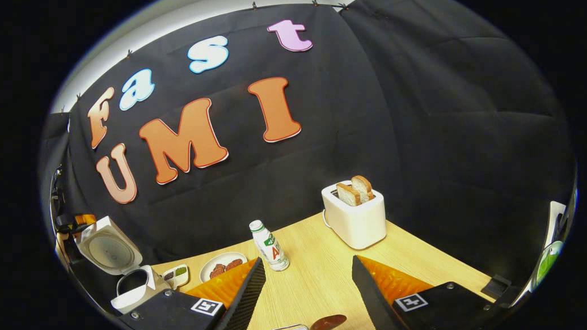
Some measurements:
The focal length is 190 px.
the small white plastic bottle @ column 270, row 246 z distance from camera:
44 cm
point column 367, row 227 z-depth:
41 cm
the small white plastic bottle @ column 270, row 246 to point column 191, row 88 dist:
76 cm
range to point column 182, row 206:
69 cm
